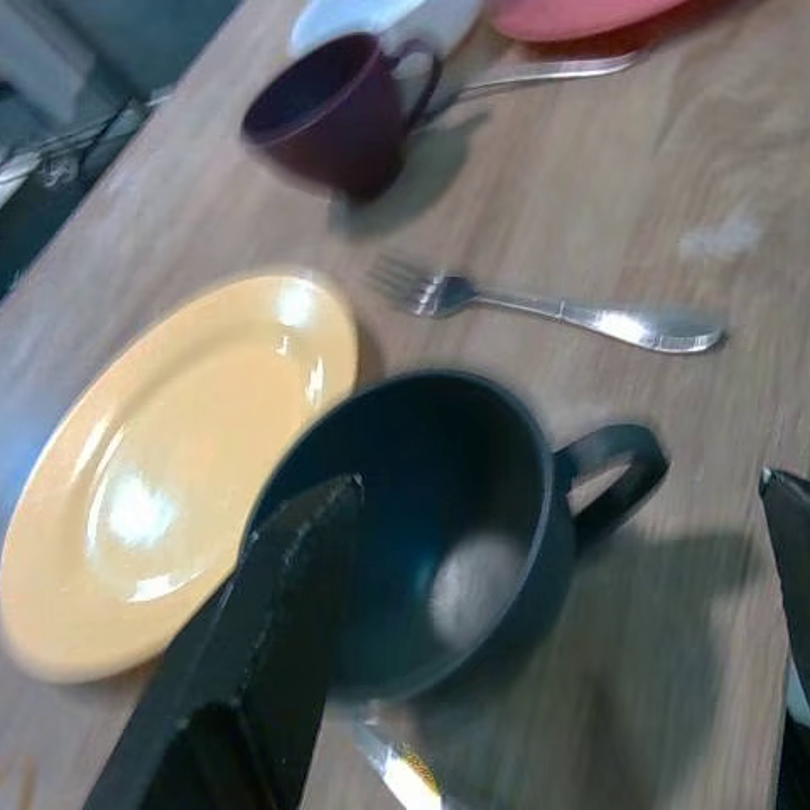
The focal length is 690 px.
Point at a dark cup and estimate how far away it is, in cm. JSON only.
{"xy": [328, 122], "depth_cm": 35.7}
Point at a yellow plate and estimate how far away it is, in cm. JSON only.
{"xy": [137, 498], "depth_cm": 32.9}
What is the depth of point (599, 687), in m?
0.196
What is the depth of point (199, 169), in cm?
55.3
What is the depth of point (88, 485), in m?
0.346
